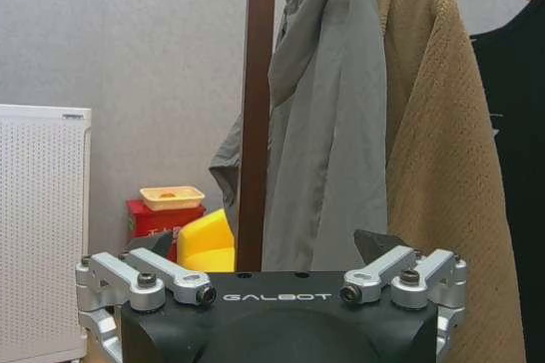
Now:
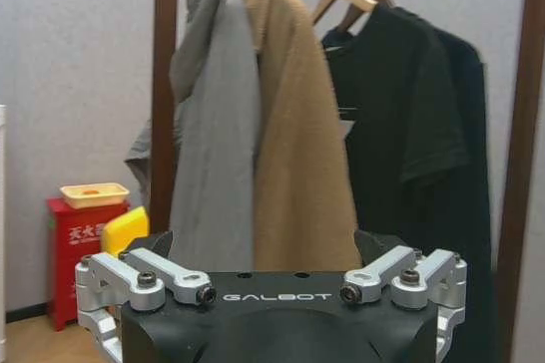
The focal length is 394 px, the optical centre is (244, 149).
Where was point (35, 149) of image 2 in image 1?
[117, 151]
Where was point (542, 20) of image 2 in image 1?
out of view
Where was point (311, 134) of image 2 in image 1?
[457, 146]
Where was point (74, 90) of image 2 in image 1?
[154, 94]
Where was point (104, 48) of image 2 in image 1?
[183, 52]
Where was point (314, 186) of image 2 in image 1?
[461, 214]
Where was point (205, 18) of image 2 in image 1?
[313, 6]
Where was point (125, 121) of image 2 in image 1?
[202, 124]
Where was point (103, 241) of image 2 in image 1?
[179, 244]
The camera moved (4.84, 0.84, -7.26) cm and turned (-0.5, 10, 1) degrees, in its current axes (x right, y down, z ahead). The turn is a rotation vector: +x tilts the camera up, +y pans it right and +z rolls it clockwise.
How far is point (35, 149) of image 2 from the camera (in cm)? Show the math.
In image 1: (117, 151)
Lens distortion: small
With the camera's turn undone = (117, 151) rotated by (0.5, -10, -1) degrees = (36, 151)
Disparity in y = 151 - 149 = 2 px, too small to triangulate
Depth by eye ≈ 187.6 cm
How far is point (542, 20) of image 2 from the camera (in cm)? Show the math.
In image 1: out of view, so can't triangulate
Depth by eye ≈ 80.6 cm
